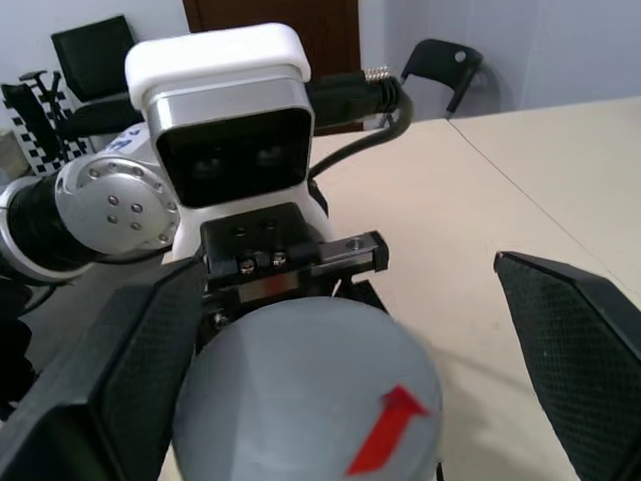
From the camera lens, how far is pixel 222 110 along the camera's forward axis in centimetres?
10.5

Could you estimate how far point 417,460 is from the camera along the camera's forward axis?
6.9 centimetres

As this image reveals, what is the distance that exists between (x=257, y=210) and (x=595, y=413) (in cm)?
11.4

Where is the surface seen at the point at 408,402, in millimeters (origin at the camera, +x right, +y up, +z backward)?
(16, -29, -75)

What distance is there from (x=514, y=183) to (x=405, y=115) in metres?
0.383

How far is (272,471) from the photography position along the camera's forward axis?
6.6cm

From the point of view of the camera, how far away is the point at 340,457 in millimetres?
68

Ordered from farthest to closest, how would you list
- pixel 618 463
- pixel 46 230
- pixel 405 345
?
pixel 46 230 → pixel 405 345 → pixel 618 463

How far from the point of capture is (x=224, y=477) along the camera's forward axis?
68 millimetres

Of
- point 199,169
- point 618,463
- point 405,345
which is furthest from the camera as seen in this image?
point 199,169

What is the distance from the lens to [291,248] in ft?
0.441

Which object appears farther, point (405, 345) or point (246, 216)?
point (246, 216)

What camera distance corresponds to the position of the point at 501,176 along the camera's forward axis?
49.1 centimetres

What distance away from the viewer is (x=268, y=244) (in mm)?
136

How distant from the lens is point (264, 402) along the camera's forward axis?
0.076 m

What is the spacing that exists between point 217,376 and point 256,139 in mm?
65

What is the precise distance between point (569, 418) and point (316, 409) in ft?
0.147

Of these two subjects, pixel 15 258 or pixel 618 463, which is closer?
pixel 618 463

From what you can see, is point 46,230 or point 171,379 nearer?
point 171,379

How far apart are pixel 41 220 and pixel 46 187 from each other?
19 millimetres

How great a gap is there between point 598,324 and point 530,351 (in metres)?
0.023

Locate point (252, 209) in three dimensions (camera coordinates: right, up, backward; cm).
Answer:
(-2.4, 1.1, -15.0)

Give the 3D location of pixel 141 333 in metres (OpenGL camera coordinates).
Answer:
(-0.028, -0.014, -0.064)
